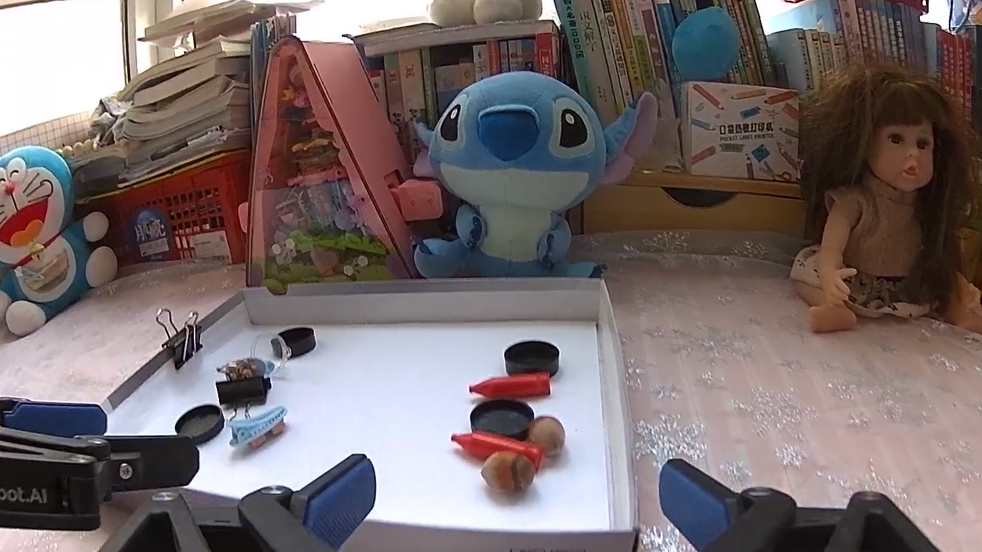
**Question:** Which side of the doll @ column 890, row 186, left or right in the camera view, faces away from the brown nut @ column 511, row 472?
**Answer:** right

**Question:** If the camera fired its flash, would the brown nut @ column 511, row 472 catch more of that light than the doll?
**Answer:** yes

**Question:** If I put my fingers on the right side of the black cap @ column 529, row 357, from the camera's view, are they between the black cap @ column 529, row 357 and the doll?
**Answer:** yes

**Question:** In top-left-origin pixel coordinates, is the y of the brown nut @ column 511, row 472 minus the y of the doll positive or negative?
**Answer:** positive

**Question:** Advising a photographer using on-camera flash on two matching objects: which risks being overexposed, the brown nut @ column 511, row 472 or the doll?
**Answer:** the brown nut

